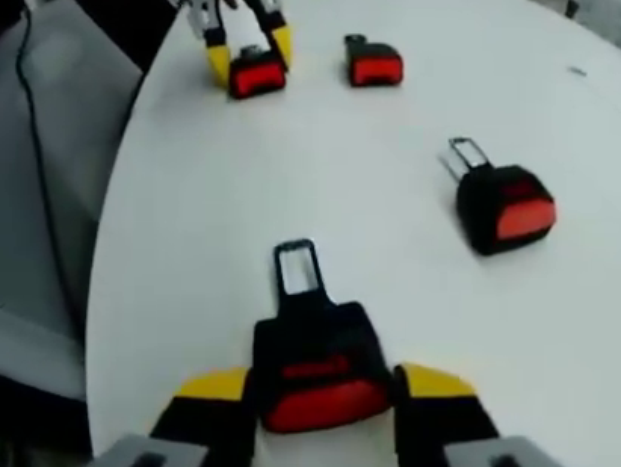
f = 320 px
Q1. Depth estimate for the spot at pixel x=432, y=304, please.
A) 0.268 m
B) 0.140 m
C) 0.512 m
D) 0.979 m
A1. B)

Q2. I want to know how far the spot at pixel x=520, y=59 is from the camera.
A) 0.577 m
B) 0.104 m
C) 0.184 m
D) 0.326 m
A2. D)

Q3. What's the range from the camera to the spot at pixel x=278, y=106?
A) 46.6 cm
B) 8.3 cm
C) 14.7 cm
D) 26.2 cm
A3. D)

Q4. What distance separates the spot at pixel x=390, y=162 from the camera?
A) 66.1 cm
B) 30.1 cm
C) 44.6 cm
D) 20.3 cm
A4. D)

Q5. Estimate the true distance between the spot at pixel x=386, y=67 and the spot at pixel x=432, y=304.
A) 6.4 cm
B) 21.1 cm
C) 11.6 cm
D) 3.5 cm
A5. B)

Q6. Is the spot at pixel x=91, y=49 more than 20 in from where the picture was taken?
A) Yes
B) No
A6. B)

